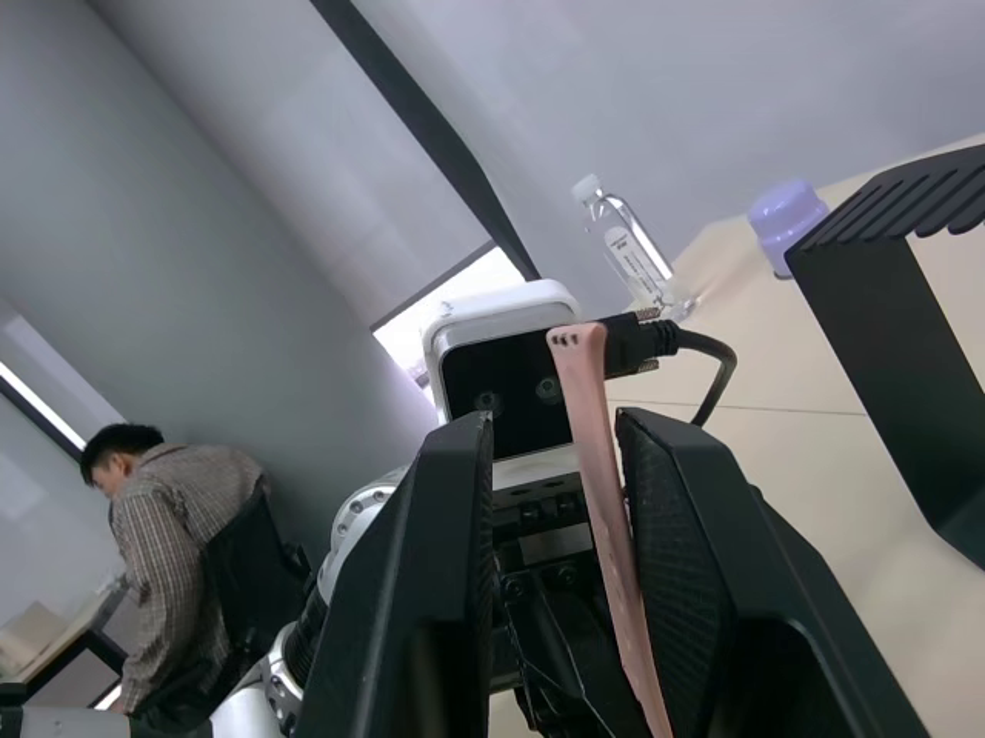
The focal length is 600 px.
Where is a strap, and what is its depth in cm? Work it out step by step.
Position in the image: (593, 463)
Edges: (574, 324), (636, 696)
Apparent size = √((636 - 574)² + (696 - 324)²) = 377 px
True size ≈ 5.9 cm
Depth = focal length · true size / apparent size = 600 · 5.9 / 377 = 9.4 cm
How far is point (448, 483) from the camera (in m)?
0.071
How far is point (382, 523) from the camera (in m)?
0.069
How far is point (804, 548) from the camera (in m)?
0.063
